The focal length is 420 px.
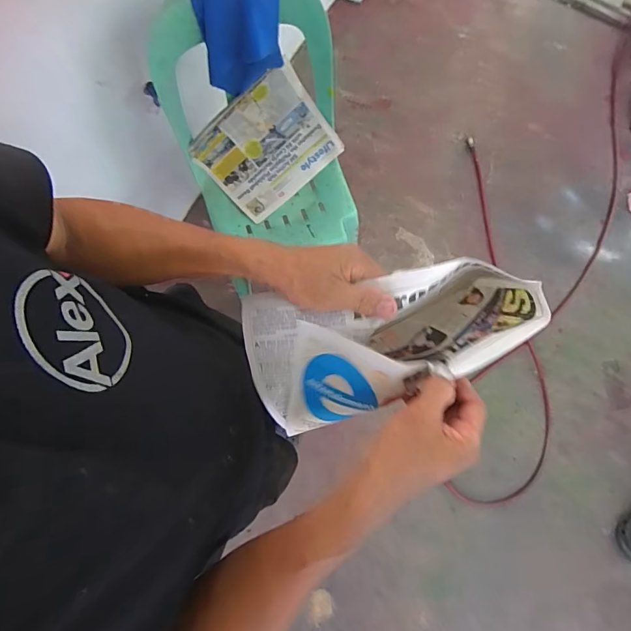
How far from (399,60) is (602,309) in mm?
1244

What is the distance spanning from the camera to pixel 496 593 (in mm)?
1332

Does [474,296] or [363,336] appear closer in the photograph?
[363,336]

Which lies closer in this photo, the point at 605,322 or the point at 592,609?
the point at 592,609

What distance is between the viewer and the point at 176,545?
0.294 meters

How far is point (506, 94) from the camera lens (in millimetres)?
1660

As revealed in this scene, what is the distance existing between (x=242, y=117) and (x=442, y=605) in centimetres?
158.4

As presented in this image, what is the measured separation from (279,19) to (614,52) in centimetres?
159.2

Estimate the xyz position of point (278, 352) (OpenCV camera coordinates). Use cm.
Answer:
(-4.2, 4.2, 46.2)

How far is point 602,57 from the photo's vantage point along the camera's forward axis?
1.702 meters

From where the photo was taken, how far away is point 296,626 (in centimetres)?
131.5

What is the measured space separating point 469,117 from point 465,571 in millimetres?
1650

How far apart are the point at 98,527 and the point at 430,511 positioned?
1.446m

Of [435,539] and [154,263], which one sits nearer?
[154,263]

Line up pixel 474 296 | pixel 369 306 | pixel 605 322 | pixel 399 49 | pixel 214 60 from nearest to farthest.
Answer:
pixel 369 306 < pixel 474 296 < pixel 214 60 < pixel 605 322 < pixel 399 49

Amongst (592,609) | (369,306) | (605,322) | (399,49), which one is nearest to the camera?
(369,306)

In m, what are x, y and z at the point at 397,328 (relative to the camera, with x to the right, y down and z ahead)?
(0.118, 0.019, 0.596)

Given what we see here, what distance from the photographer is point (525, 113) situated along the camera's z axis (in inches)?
64.85

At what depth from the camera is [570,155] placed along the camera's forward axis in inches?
63.89

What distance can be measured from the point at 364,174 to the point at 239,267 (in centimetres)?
128.2

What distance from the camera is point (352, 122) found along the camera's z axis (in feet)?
5.255

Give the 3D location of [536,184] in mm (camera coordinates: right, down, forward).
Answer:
(852, -504, 1608)

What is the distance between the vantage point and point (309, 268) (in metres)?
0.397
